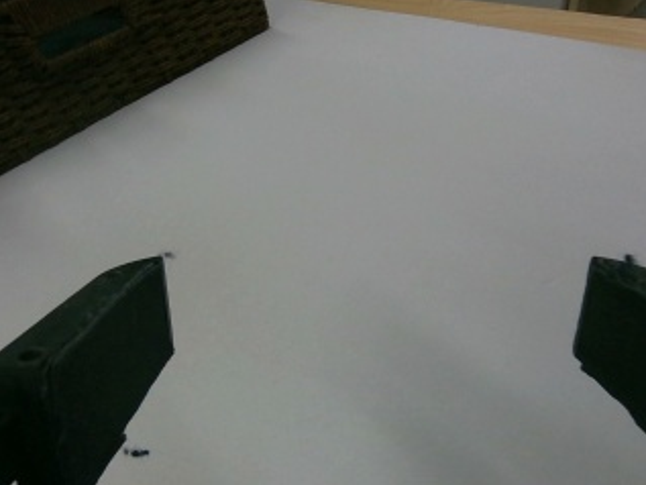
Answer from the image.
Determine the distance from the point at (276, 384) to the basket @ (54, 60). Use inches. Roughly is fine. Going straight from the point at (276, 384) to the basket @ (54, 60) covers 14 inches.
What's the distance from my viewpoint to the point at (43, 131) (inches)? Roughly is fine. Looking through the camera, the point at (43, 131) is about 16 inches away.
How far does the point at (276, 384) lie from the point of view of this shot (inches)? Roughly is fine. The camera is separated from the point at (276, 384) by 8 inches.
What's the range from the camera to the basket @ (54, 60) (inches)? Roughly is fine. The scene depth at the basket @ (54, 60) is 15 inches.
